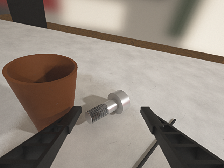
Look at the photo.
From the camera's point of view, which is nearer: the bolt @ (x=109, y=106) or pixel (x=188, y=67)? The bolt @ (x=109, y=106)
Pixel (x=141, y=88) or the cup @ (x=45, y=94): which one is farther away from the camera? Pixel (x=141, y=88)
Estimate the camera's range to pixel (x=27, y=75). 5.3 in
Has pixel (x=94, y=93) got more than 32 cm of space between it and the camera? No
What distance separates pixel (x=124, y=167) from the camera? 5.4 in
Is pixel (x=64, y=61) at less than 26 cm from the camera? Yes
